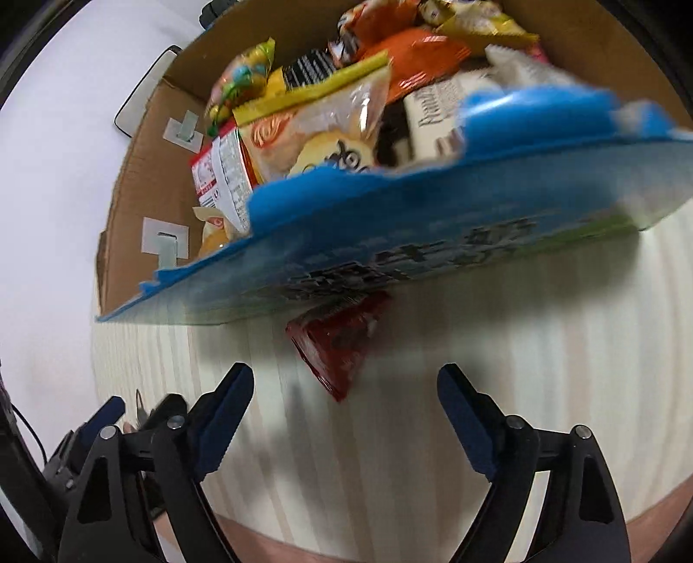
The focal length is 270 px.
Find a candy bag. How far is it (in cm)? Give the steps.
Location: (330, 335)
Opposite edges: (298, 316), (366, 349)
Size in the image = √((366 − 298)² + (349 − 316)²) = 76 px
Actual size ≈ 4.3 cm
Depth = focal length × actual size / size in the image = 270 × 4.3 / 76 = 15.3 cm
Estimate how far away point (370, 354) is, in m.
0.16
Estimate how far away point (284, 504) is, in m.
0.18
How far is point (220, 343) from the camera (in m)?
0.22
